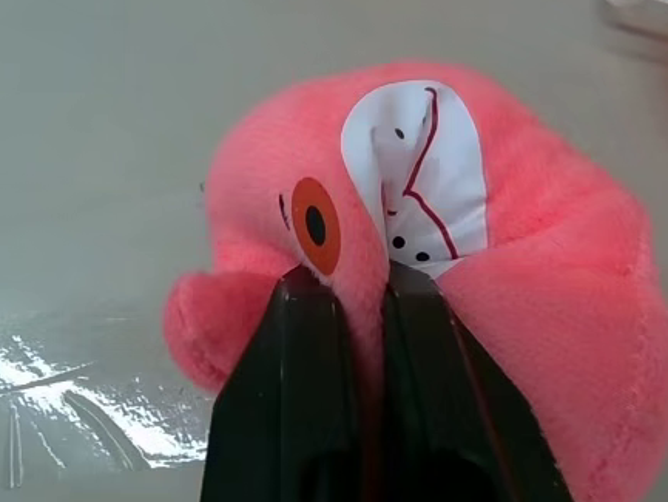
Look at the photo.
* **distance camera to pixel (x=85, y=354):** 12.4 centimeters
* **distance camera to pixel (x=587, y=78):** 13.8 centimeters
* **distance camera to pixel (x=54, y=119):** 14.4 centimeters
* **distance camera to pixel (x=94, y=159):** 13.9 centimeters
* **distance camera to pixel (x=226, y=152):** 10.3 centimeters
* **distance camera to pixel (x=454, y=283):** 9.6 centimeters
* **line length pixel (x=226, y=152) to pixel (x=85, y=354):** 5.5 centimeters
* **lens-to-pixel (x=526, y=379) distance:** 8.8 centimeters
